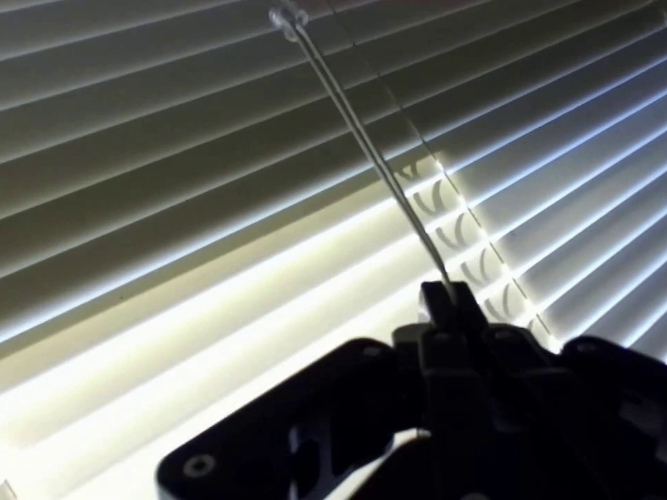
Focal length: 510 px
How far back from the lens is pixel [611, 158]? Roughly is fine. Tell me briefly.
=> The estimated depth of pixel [611, 158] from the camera is 31 centimeters.
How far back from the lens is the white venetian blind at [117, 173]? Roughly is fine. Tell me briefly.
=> The estimated depth of the white venetian blind at [117, 173] from the camera is 21 centimeters.
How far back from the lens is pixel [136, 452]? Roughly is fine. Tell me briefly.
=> The estimated depth of pixel [136, 452] from the camera is 19 centimeters.
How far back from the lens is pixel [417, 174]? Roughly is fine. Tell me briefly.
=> The estimated depth of pixel [417, 174] from the camera is 26 centimeters.
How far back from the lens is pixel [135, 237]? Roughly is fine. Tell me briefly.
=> The estimated depth of pixel [135, 237] from the camera is 21 centimeters.
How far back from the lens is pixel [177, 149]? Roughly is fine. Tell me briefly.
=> The estimated depth of pixel [177, 149] from the camera is 22 centimeters.
